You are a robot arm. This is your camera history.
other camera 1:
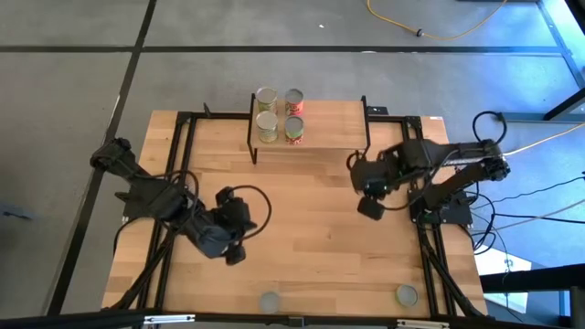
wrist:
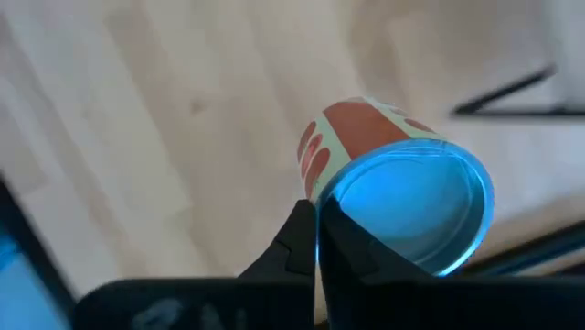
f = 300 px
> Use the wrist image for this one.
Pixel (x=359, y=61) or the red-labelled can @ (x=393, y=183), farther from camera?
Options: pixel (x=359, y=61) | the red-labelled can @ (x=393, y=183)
pixel (x=359, y=61)
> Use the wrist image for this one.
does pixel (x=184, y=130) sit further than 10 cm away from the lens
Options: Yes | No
Yes
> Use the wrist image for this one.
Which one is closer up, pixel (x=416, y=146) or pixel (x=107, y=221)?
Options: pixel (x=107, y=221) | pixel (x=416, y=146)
pixel (x=416, y=146)
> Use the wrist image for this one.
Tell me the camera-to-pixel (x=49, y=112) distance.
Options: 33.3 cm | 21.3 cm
33.3 cm
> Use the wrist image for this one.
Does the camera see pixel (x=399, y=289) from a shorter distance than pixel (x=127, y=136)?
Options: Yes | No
Yes
